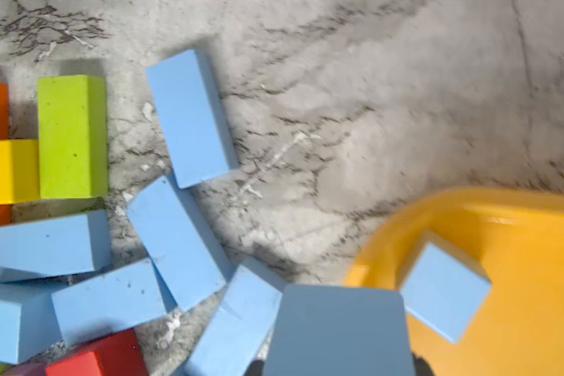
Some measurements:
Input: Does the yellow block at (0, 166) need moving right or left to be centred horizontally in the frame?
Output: Right.
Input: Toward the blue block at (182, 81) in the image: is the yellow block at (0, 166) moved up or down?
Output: Up.
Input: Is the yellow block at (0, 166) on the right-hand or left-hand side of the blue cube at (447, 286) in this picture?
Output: Left.
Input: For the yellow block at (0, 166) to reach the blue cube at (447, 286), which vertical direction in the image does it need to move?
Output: Down.
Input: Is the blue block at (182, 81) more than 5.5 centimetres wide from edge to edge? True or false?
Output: False.
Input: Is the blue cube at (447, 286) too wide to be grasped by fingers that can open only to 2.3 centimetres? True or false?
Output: True.
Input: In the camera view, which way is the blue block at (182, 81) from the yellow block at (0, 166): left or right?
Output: Right.
